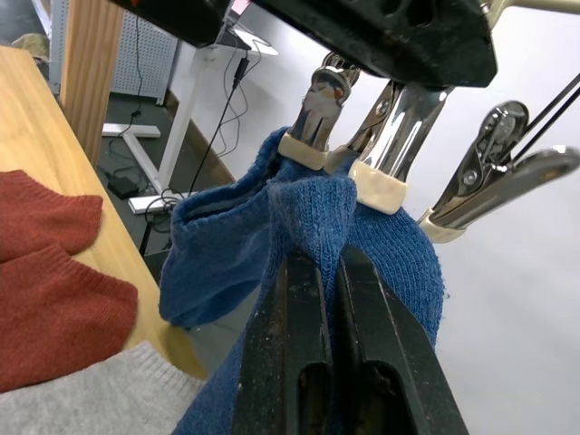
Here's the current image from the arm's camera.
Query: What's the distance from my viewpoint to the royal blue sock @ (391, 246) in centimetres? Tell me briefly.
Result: The depth is 10.3 centimetres.
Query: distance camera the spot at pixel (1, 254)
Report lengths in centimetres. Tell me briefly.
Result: Estimated at 26.4 centimetres.
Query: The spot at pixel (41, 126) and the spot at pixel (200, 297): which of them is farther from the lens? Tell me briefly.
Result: The spot at pixel (41, 126) is deeper.
